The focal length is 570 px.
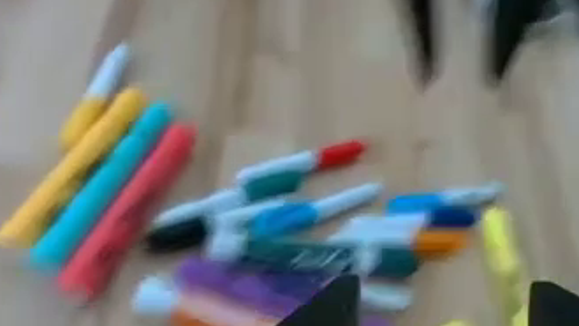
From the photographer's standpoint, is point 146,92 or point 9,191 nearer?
point 9,191

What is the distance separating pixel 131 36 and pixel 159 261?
0.173 m

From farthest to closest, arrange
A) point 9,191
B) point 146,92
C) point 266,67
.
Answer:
point 266,67 → point 146,92 → point 9,191

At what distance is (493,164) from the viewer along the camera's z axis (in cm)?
40.3

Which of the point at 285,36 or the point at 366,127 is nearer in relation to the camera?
the point at 366,127

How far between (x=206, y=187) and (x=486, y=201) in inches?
7.28

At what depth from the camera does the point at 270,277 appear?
31.6 centimetres

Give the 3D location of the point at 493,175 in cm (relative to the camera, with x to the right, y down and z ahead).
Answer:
(14.8, 0.8, 39.7)

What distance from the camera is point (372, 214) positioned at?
0.360 metres

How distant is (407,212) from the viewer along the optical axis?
0.356 metres

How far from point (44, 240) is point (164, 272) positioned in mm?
58

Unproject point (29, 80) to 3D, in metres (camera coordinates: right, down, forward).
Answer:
(-0.154, -0.049, 0.385)

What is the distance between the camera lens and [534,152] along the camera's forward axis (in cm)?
41.6

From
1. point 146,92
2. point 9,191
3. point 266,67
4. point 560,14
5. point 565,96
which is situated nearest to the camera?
point 9,191

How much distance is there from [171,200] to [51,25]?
0.155 meters

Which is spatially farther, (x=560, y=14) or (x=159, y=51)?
(x=560, y=14)

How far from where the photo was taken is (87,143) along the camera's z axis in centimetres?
34.4

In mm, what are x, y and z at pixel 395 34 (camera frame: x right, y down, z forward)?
(88, -106, 470)

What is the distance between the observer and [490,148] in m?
0.412

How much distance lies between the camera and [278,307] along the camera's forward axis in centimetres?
30.1

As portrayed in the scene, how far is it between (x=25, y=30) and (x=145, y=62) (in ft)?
0.243

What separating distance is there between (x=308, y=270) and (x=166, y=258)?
0.253 ft

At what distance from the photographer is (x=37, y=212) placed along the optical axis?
31.5 centimetres
